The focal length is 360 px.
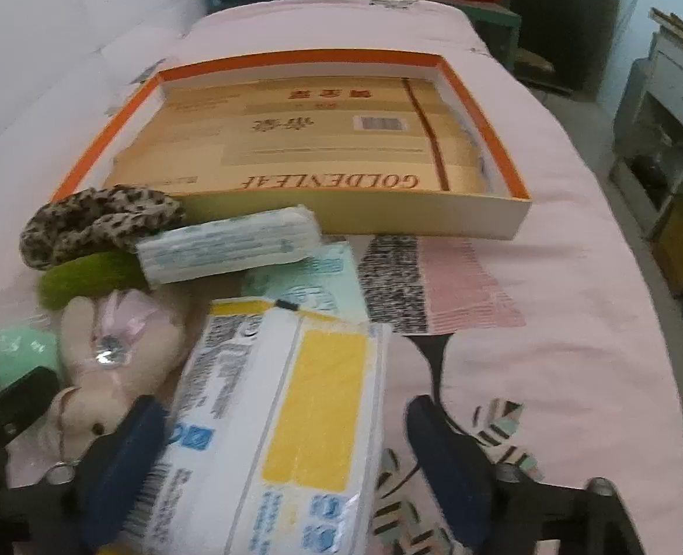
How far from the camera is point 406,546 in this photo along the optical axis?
0.11 metres

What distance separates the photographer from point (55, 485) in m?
0.05

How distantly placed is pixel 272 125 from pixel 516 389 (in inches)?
9.64

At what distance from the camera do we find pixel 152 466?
3.05 inches

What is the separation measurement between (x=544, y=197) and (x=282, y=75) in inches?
10.56

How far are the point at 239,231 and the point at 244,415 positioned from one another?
7.2cm

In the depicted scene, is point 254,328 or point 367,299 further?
point 367,299

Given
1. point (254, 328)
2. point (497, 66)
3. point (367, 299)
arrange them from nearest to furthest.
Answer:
point (254, 328) < point (367, 299) < point (497, 66)

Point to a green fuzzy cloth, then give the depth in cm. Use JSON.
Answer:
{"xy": [84, 273], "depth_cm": 14.1}

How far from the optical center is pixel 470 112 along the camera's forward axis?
0.25m

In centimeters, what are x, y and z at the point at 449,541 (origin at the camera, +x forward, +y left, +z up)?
(11.1, -4.8, -10.3)

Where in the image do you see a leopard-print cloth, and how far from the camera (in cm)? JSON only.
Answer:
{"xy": [95, 221], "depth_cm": 14.8}

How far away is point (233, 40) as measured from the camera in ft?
1.48

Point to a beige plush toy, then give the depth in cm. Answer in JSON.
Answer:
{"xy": [101, 369], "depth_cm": 12.4}

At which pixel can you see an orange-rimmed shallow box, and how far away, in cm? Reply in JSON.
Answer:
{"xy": [469, 221], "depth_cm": 18.6}

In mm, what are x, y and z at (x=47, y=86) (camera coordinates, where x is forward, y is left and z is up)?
(259, 315, 228)

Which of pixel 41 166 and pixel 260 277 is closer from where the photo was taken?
pixel 260 277

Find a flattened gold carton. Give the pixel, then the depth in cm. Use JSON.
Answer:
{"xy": [324, 148], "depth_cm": 23.9}

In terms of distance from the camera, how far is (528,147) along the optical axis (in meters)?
0.27

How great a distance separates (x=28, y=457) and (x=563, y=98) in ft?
7.59

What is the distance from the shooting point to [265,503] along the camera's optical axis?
7.3 centimetres

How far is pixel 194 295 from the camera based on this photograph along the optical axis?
17.0cm

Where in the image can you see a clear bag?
(17, 355)
